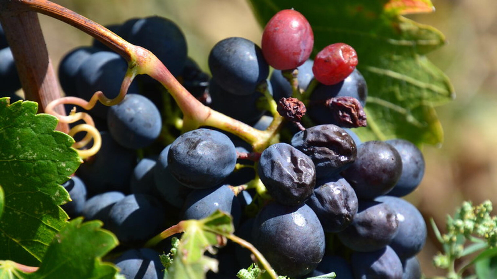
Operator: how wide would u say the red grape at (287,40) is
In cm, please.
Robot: 1.2 centimeters
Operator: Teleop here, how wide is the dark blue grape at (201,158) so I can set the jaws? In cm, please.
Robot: 1.5 centimeters
